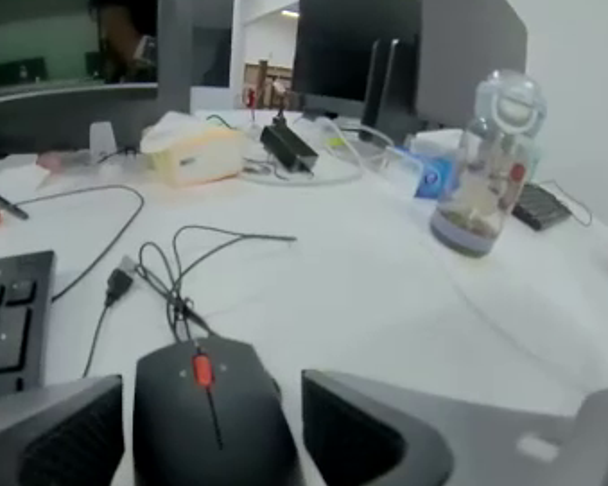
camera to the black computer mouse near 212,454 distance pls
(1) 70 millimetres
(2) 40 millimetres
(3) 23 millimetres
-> 1
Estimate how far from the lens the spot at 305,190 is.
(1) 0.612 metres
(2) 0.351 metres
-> 2
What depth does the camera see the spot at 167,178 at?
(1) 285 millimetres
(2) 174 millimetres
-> 1
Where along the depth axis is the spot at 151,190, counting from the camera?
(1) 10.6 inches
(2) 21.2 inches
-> 1
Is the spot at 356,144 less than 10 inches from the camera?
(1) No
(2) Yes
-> 1
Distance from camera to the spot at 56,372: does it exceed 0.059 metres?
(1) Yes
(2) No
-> 1
